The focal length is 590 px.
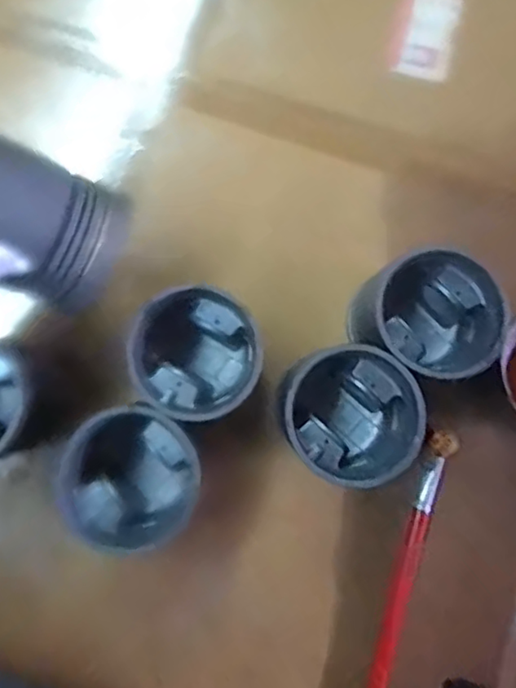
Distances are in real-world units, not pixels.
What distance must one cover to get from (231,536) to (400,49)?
1.521 ft

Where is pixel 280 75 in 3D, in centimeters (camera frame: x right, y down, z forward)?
(2.1, -25.9, 53.4)

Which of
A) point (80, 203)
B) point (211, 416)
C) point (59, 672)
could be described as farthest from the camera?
point (59, 672)

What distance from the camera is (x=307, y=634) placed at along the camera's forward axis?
0.506m

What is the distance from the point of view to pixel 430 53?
1.734 feet

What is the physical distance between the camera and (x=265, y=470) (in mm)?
508

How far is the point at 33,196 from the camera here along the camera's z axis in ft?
1.070

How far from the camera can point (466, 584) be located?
0.524 metres

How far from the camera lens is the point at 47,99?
53.0cm

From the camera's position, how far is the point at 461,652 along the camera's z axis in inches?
19.72

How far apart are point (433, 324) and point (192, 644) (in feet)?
1.043

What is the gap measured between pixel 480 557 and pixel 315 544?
13.9 centimetres

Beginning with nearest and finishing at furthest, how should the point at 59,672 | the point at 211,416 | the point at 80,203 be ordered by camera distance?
1. the point at 80,203
2. the point at 211,416
3. the point at 59,672

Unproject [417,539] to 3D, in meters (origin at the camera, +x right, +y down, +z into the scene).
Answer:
(0.124, 0.148, 0.496)

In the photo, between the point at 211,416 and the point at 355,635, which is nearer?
the point at 211,416

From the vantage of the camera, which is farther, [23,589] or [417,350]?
[23,589]

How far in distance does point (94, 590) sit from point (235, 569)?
0.115 m

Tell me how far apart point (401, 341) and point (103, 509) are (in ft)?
0.760

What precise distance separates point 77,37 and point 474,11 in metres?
0.390

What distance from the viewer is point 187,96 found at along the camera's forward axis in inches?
20.60

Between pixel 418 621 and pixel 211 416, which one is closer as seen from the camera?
pixel 211 416

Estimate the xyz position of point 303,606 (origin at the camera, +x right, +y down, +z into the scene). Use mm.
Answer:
(35, 204, 508)

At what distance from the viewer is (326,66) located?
53.5 cm
